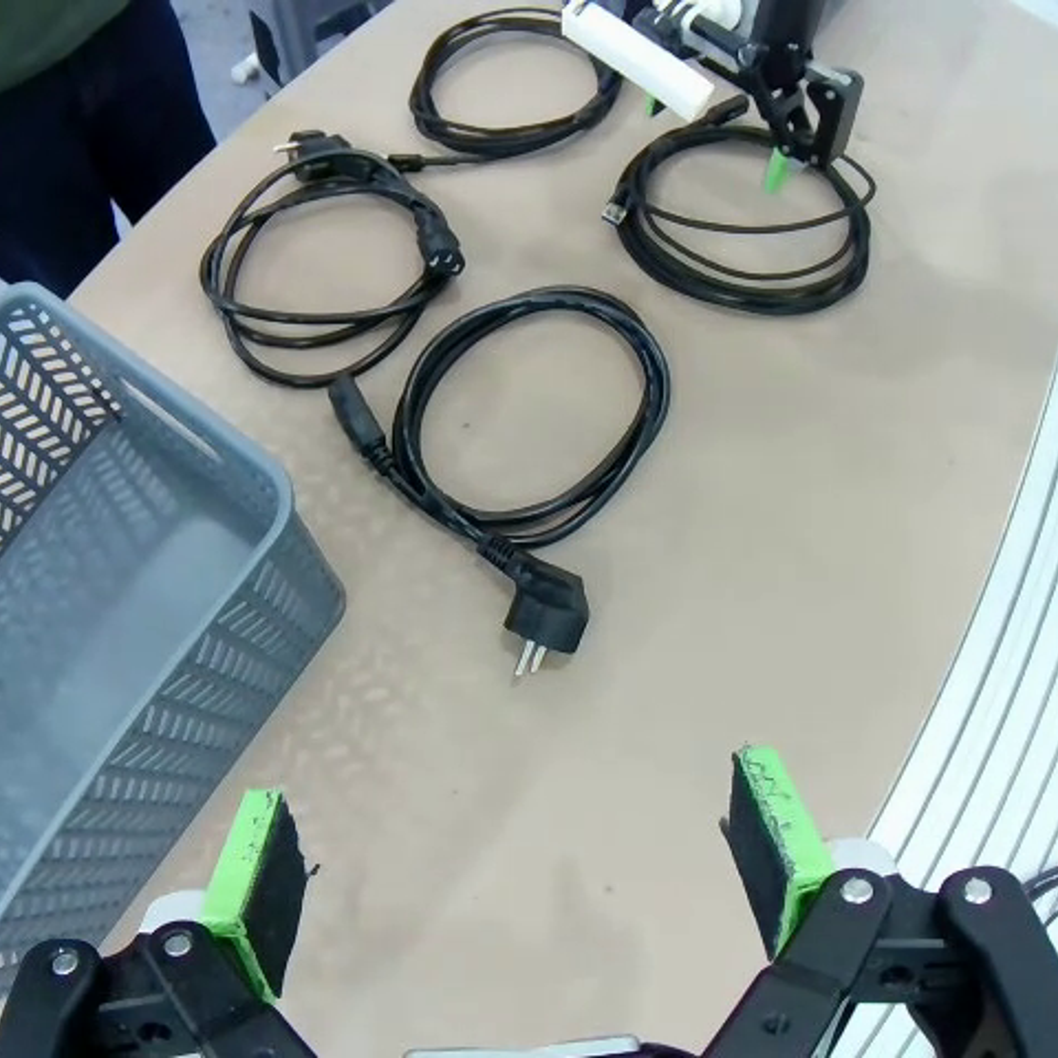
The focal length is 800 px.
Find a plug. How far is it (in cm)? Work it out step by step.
Pixel: (549, 611)
Endpoints: (508, 614), (587, 614)
Size in the image = 587 - 508 = 79 px
Physical size ≈ 3.6 cm
Distance = focal length × physical size / size in the image = 800 × 3.6 / 79 = 36.5 cm
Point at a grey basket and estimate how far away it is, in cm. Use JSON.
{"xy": [76, 589], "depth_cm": 40.6}
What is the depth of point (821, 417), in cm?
42.1
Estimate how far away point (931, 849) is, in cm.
46.6
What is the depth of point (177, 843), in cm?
36.2
